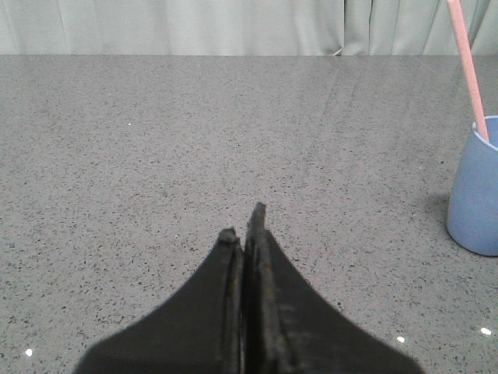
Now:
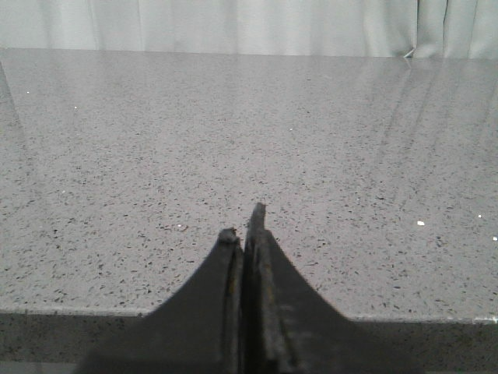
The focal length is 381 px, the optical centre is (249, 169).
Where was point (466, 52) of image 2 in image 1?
[390, 49]
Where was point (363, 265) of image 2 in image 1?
hidden
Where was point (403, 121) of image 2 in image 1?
[324, 153]
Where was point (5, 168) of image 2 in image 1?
out of view
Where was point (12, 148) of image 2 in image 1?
out of view
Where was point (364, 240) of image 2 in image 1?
hidden
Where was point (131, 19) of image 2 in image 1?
[52, 21]
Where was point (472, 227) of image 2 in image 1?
[367, 288]
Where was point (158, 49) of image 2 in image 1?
[85, 51]
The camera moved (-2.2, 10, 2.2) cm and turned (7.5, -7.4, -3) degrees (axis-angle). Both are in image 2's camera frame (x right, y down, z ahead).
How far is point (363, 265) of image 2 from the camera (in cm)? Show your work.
In image 1: hidden, so can't triangulate
Depth by eye ≈ 21.9 cm
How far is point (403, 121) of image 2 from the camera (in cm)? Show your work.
In image 1: (324, 153)
Lens distortion: small
Without the rotation = (324, 153) rotated by (-7.5, 7.4, 3) degrees = (377, 209)
Shift in y = 209 - 121 = 88 px
Pixels from centre = 209 - 169 = 40 px
Depth = (focal length * move down - pixels from centre * move ahead) / shift = (381 * 10 - 40 * 2.2) / 88 = (3810 - 88) / 88 = 3722 / 88 = 42.3 cm
